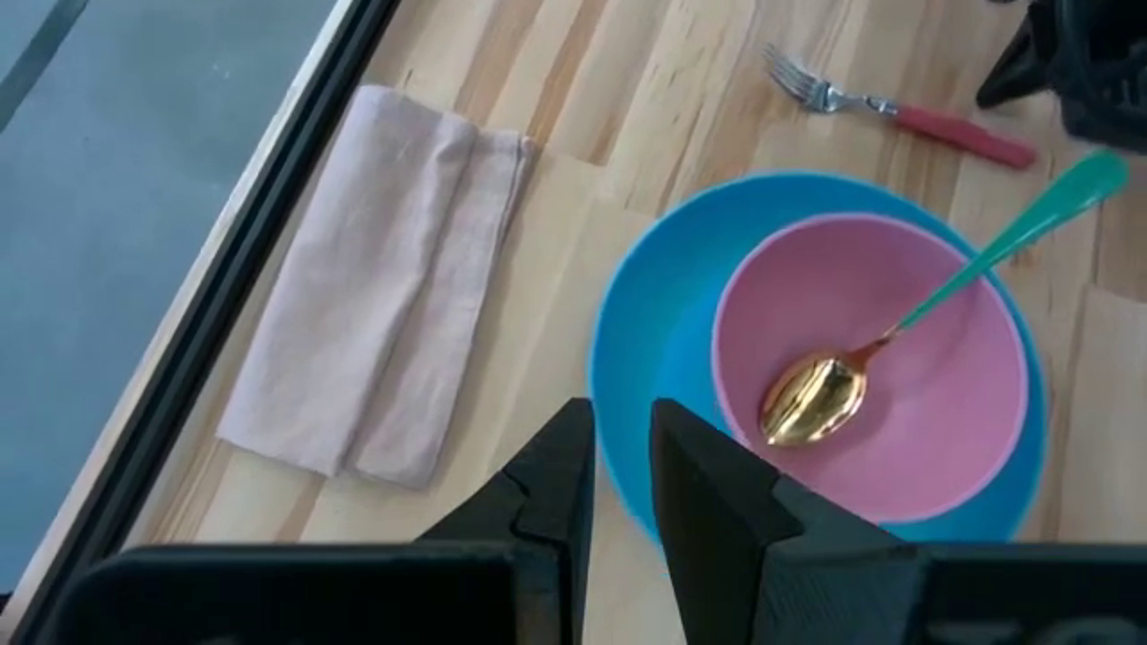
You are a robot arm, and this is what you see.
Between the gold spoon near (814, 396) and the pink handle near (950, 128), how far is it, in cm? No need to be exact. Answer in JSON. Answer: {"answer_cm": 22}
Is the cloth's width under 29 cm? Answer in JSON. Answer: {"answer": true}
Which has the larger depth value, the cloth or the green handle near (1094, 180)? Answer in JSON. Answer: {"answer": "cloth"}
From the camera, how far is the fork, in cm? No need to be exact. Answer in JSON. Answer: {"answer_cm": 40}
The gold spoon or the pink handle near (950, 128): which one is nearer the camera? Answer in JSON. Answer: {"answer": "gold spoon"}
